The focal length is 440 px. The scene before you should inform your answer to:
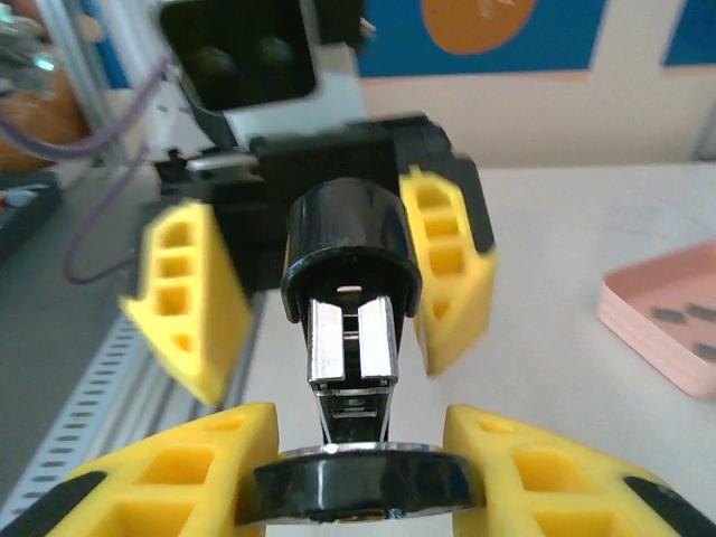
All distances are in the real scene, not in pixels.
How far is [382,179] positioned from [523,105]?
2.132 feet

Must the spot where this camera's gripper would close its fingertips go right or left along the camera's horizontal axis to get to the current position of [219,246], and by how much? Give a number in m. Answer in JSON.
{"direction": "left", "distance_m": 0.050}

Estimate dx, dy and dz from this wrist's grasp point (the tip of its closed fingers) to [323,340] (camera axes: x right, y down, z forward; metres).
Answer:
(-0.007, -0.021, -0.019)

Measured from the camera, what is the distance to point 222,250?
0.16m

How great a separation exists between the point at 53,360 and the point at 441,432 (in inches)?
14.43

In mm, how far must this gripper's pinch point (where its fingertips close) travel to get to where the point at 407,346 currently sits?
326

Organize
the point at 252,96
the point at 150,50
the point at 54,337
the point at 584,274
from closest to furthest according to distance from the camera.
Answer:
the point at 252,96 → the point at 150,50 → the point at 54,337 → the point at 584,274

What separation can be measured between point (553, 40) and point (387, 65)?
0.25 m

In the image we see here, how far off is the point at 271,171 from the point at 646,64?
758mm

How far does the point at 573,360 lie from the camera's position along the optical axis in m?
0.39

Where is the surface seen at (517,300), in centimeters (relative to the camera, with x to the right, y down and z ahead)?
(16.8, 3.3, 45.7)

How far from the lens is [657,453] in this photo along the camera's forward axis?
0.32m

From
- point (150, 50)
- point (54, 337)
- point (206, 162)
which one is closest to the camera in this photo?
point (206, 162)

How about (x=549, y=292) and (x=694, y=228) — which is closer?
(x=549, y=292)

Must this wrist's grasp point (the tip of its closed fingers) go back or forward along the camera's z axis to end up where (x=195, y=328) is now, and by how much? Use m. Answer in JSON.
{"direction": "forward", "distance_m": 0.032}

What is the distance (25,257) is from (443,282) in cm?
61.6

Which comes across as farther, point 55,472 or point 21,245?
point 21,245

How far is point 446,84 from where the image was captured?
69.5 centimetres

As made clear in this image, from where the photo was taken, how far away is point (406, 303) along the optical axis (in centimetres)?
8.5

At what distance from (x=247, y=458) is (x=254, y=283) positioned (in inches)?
5.12

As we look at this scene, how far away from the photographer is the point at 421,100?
0.71m

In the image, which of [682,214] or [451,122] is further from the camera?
[451,122]

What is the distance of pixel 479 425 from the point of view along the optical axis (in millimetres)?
80

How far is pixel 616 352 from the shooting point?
1.297 ft

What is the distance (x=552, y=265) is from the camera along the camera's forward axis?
502 millimetres

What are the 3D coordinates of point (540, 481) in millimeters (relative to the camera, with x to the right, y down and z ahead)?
(31, 35, 72)

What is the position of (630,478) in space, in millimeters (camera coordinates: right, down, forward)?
(39, 30, 62)
